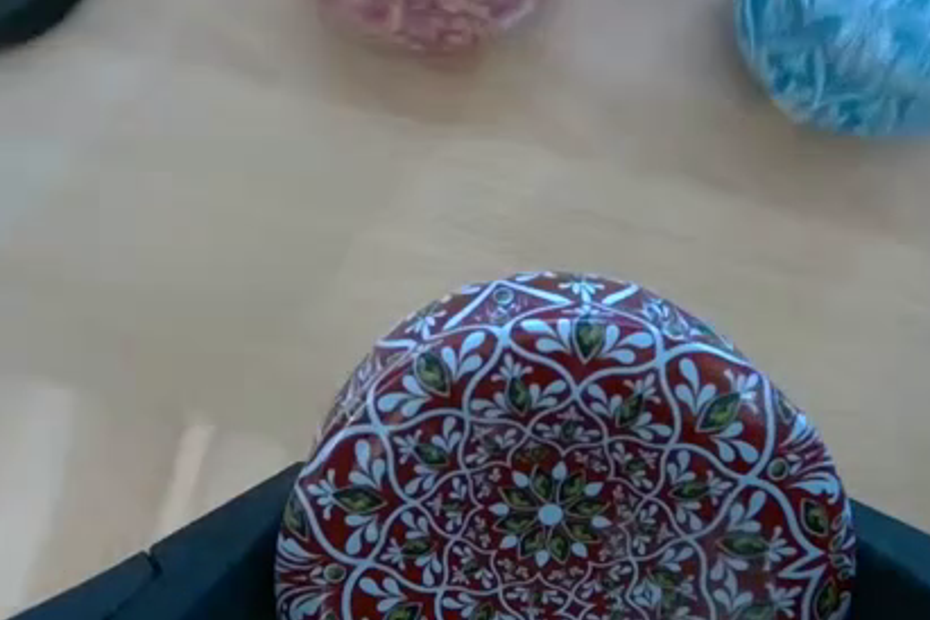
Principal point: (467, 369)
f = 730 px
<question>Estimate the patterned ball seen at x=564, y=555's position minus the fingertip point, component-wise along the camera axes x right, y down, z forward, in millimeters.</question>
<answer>(0, 0, -35)</answer>
